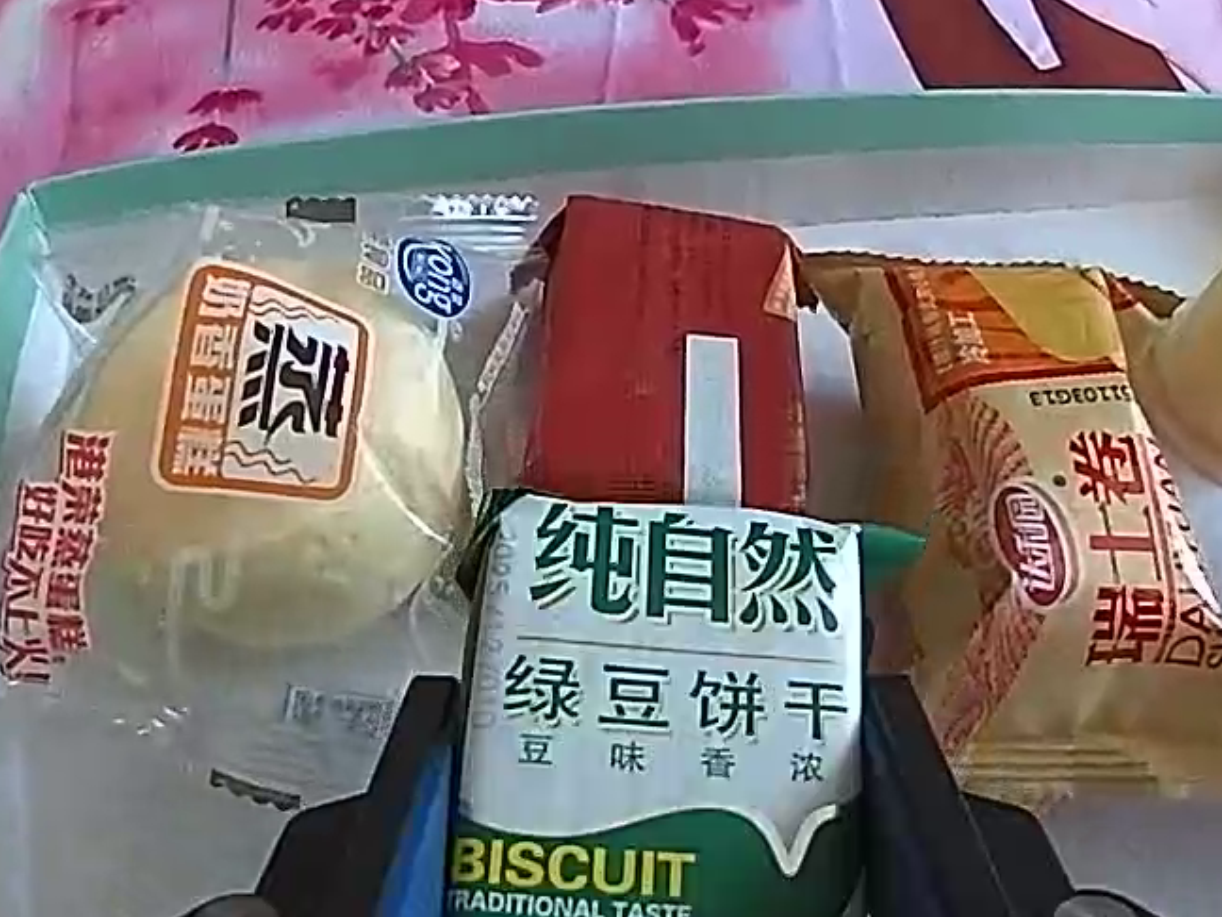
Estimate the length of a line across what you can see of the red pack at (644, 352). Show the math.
True size ~ 4.2 cm
Edge pixels: (532, 343), (803, 366)
Size in the image = sqrt((803 - 532)**2 + (366 - 343)**2) = 272 px
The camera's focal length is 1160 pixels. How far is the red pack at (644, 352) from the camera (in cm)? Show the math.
Depth = focal length * true size / size in the image = 1160 * 4.2 / 272 = 17.9 cm
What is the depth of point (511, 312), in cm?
18.2
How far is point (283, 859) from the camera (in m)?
0.088
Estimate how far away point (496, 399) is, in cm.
17.3
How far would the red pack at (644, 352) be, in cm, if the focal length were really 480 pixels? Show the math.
Depth = focal length * true size / size in the image = 480 * 4.2 / 272 = 7.4 cm
